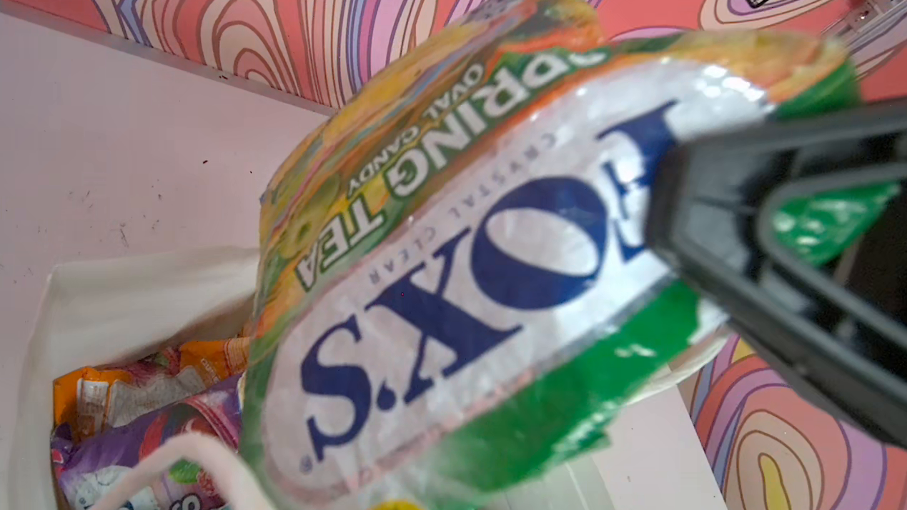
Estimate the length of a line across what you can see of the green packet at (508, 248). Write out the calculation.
Actual span ≈ 10.9 cm
Opposite edges: (243, 425), (821, 40)
Span in pixels = √((821 − 243)² + (425 − 40)²) = 694 px
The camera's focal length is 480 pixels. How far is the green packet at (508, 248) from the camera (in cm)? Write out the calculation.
Distance from the camera = focal length × actual span ÷ span in pixels = 480 × 10.9 ÷ 694 = 7.5 cm
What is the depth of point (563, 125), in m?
0.077
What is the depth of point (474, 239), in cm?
7.6
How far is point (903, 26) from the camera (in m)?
0.646
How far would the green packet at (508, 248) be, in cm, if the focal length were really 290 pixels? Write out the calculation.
Distance from the camera = focal length × actual span ÷ span in pixels = 290 × 10.9 ÷ 694 = 4.6 cm
